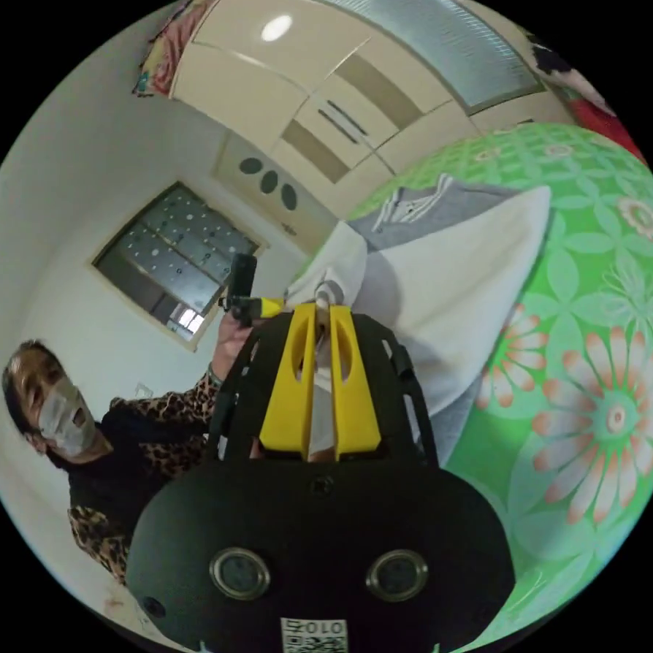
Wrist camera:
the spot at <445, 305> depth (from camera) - 0.2 metres.
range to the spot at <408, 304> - 0.2 metres.
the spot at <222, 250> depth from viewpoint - 2.1 metres.
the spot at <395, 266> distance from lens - 0.3 metres.
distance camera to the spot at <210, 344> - 1.9 metres.
